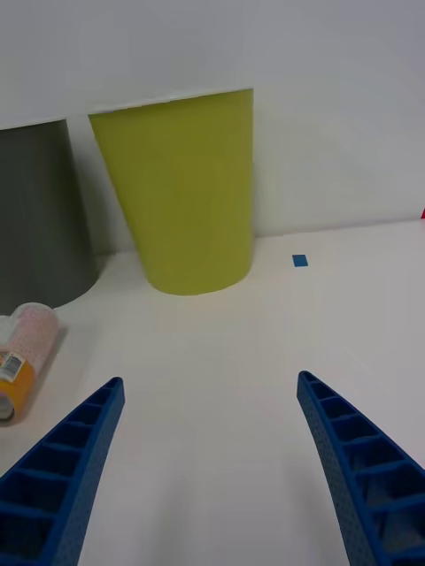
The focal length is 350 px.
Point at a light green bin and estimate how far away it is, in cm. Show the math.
Pixel: (181, 187)
Edge pixels: (170, 101), (202, 293)
Span in the image = √((202 − 170)² + (293 − 101)²) = 195 px
Actual span ≈ 22.5 cm
Depth = focal length × actual span ÷ span in the image = 350 × 22.5 ÷ 195 = 40.4 cm
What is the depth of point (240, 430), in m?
0.269
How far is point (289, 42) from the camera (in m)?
0.456
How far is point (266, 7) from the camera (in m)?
0.438
